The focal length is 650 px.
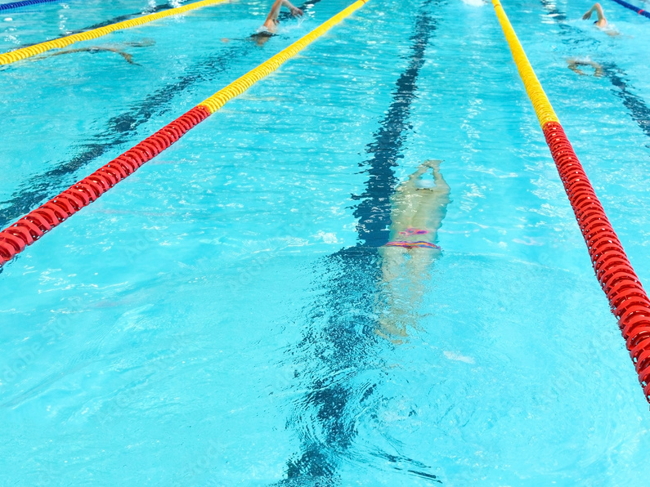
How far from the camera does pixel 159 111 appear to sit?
4561mm

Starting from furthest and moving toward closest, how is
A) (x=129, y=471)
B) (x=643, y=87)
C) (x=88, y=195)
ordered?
(x=643, y=87)
(x=88, y=195)
(x=129, y=471)

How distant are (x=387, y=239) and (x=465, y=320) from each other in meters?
0.66

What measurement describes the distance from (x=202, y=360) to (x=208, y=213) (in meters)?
1.14

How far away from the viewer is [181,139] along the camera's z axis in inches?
159

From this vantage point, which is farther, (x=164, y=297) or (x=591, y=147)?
(x=591, y=147)

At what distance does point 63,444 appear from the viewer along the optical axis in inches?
69.9

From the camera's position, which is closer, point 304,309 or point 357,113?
point 304,309

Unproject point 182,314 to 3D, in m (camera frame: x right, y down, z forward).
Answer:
(-0.50, 0.25, 2.33)

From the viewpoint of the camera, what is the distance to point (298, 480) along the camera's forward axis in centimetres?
163

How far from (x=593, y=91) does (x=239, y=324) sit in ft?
13.2

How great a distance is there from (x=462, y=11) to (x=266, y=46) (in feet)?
11.4

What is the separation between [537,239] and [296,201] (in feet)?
3.81

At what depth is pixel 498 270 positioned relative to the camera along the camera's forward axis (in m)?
2.61

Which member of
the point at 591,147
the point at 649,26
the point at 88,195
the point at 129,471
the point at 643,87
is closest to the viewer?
the point at 129,471

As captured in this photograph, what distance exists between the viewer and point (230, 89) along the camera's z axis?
4.90 meters

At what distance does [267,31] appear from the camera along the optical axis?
722 centimetres

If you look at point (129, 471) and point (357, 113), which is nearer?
point (129, 471)

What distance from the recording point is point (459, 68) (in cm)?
574

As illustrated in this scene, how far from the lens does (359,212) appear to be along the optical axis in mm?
3098

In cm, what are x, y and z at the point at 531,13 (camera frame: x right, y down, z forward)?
(280, -313, 873)

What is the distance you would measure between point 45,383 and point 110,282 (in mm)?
619

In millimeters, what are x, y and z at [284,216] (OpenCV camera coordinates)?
(-187, -125, 3061)
